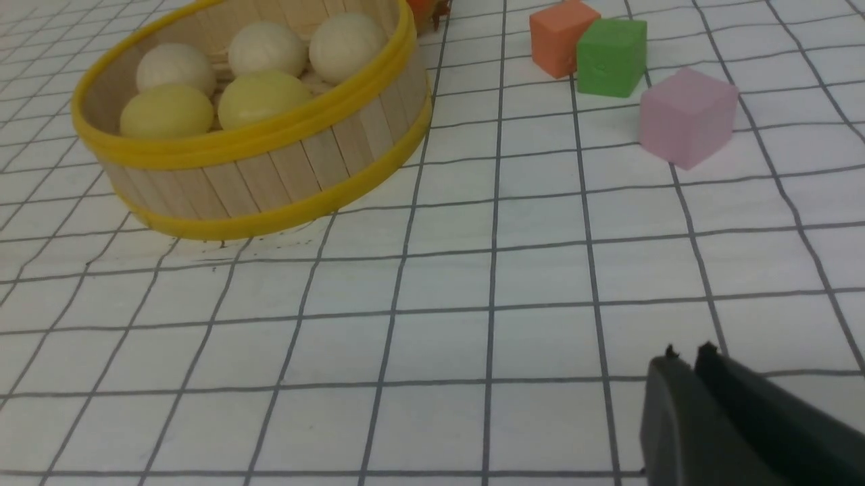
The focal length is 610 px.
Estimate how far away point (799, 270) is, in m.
0.27
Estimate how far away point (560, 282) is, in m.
0.28
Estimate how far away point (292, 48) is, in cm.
40.5
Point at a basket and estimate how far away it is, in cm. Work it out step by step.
Position in the image: (270, 171)
Opposite edges: (71, 120), (430, 120)
Apparent size = 430 - 71 = 359 px
True size ~ 21.4 cm
Depth = focal length * true size / apparent size = 610 * 21.4 / 359 = 36.4 cm
